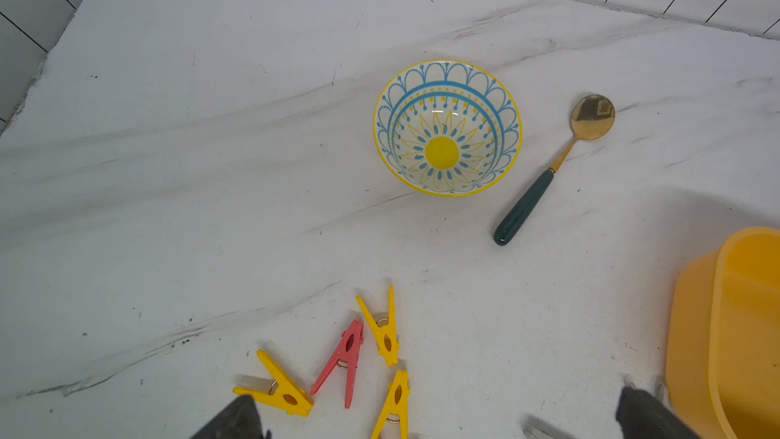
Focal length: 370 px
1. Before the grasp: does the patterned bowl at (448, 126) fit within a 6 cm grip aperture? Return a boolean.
False
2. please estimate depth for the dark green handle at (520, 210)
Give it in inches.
12.6 in from the camera.
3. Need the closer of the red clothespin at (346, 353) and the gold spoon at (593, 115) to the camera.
The red clothespin.
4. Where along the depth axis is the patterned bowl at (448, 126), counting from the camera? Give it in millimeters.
Close to 342 mm.
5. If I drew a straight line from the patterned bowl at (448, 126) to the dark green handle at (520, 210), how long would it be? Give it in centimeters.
I'd say 9.8 cm.
